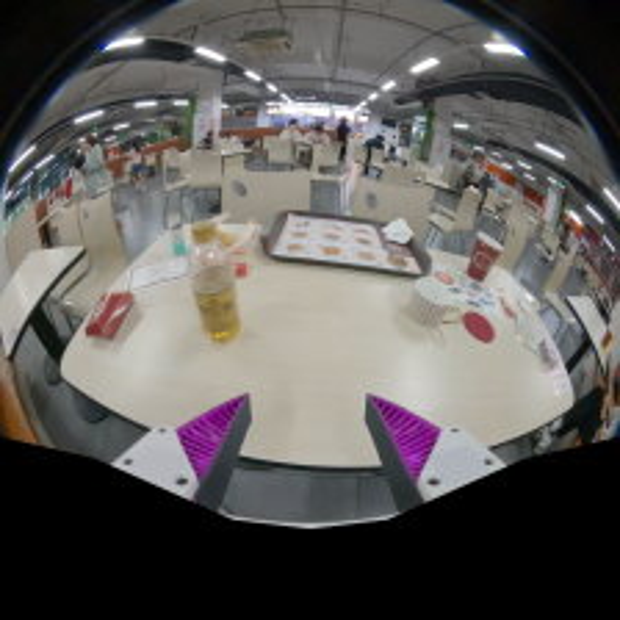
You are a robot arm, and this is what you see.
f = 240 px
point column 325, row 388 depth from viewpoint (inches):
12.1
depth to the dark tray (inches):
23.4
the red packet at column 109, row 316 distance from point column 170, row 397 (inches):
7.7
the round pale table at column 319, row 347 distance from viewpoint (inches):
14.1
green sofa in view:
no
